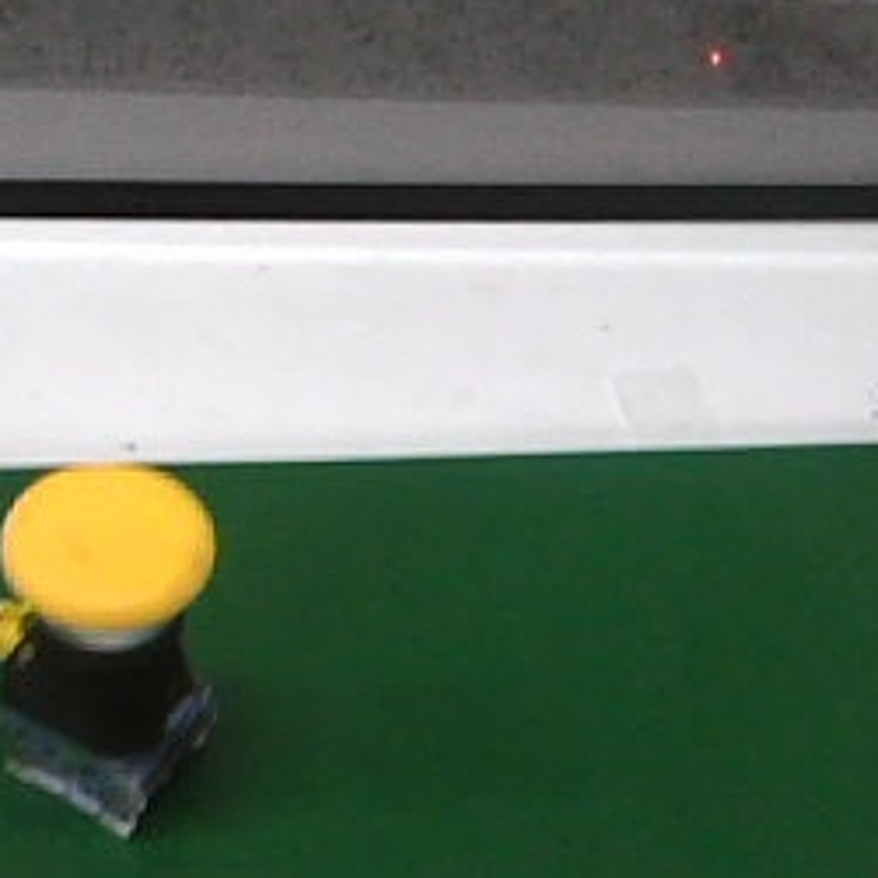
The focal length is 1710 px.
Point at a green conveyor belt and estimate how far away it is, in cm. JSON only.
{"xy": [596, 725], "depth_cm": 38.1}
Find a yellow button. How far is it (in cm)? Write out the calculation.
Position in the image: (106, 543)
Edges: (1, 549), (215, 549)
Span in pixels = 215 - 1 = 214 px
True span ≈ 3.7 cm
Distance = focal length × true span / span in pixels = 1710 × 3.7 / 214 = 29.6 cm
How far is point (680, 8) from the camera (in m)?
0.530
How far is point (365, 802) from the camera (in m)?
0.361
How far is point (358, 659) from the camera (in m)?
0.385
